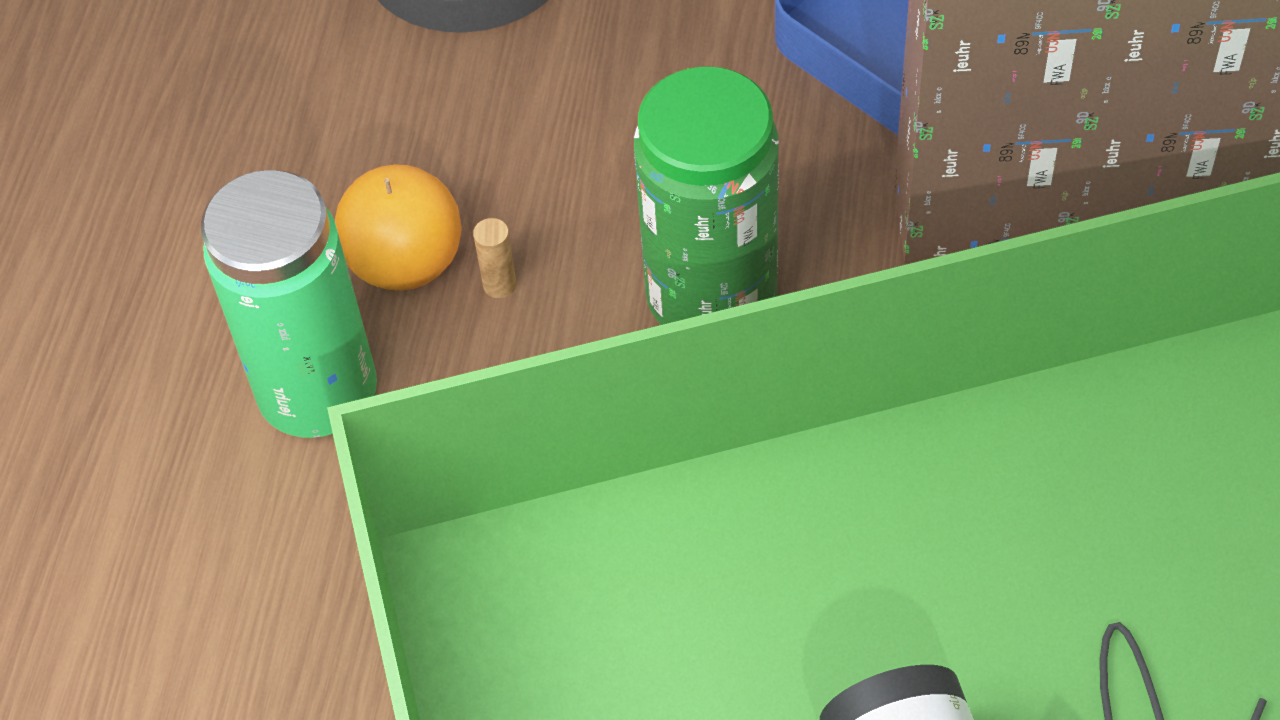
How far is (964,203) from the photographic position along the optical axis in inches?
44.49

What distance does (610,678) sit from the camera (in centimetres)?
104.6

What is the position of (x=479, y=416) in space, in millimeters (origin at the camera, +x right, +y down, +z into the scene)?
(-75, 26, 1027)

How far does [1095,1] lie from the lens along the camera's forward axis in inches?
39.61

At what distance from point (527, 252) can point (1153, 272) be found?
332mm

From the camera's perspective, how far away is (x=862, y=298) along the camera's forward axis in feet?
3.380

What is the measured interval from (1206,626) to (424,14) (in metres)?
0.555

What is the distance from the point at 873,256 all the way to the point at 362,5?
346 millimetres

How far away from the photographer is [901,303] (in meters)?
1.042

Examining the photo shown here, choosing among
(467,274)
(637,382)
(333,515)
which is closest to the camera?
(637,382)

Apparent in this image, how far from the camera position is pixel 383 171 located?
3.776 feet

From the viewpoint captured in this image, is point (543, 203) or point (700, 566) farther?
point (543, 203)

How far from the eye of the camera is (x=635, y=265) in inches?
46.51

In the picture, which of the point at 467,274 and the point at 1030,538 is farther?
the point at 467,274

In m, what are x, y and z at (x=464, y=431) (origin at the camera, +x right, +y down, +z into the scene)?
(-0.082, 0.034, 1.034)

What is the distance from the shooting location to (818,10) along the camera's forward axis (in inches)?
50.02

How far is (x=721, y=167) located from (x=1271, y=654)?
34.6 centimetres
